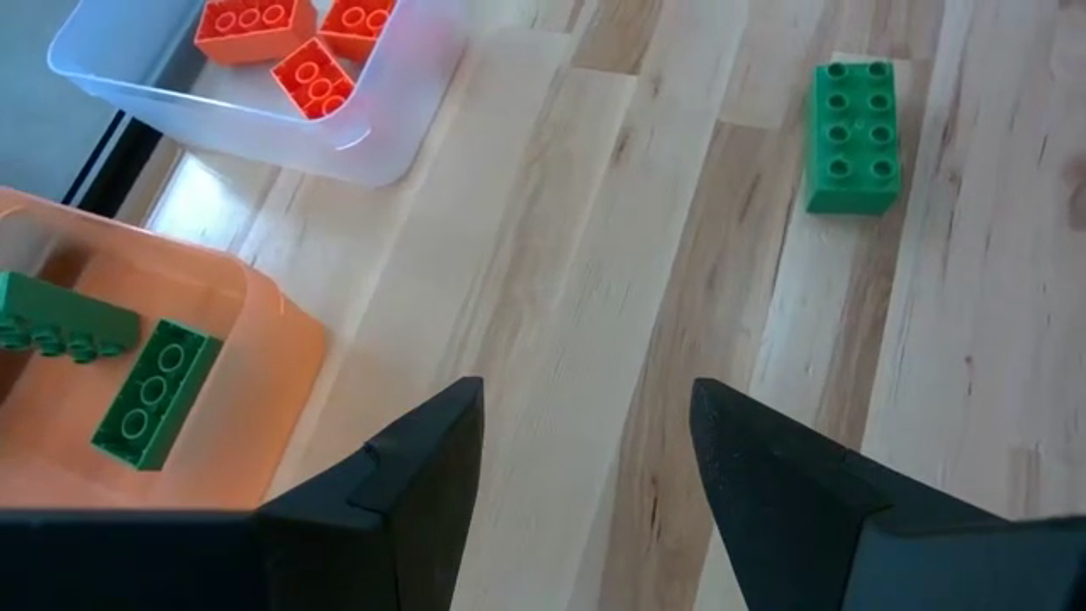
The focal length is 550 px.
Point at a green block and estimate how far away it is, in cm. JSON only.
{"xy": [852, 138], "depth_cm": 22.4}
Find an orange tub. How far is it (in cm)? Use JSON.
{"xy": [72, 404], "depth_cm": 27.9}
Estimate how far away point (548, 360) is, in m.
0.238
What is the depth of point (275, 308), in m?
0.217
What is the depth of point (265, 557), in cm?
3.5
